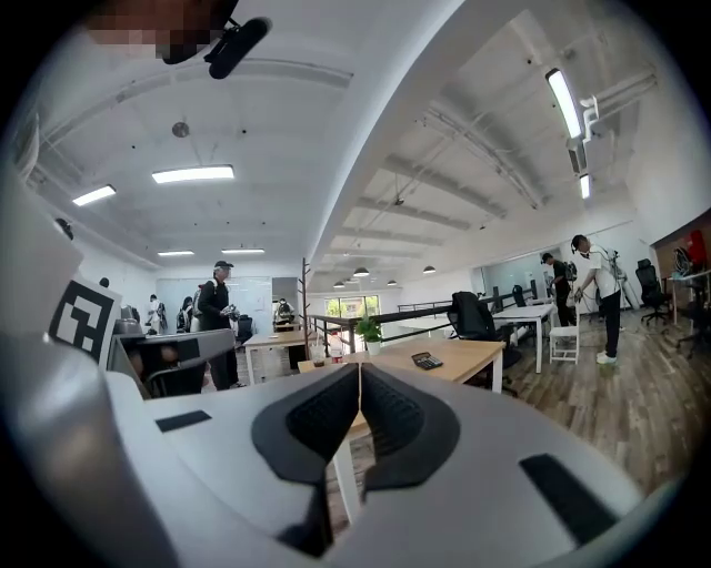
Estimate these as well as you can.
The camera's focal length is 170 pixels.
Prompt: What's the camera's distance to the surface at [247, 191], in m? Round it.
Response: roughly 3.11 m

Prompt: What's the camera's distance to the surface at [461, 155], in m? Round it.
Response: roughly 2.46 m

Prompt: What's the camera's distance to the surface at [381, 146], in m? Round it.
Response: roughly 0.97 m

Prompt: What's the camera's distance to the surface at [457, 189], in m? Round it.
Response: roughly 3.45 m

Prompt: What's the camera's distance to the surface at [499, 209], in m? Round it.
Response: roughly 4.25 m

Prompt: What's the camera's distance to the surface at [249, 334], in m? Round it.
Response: roughly 4.80 m

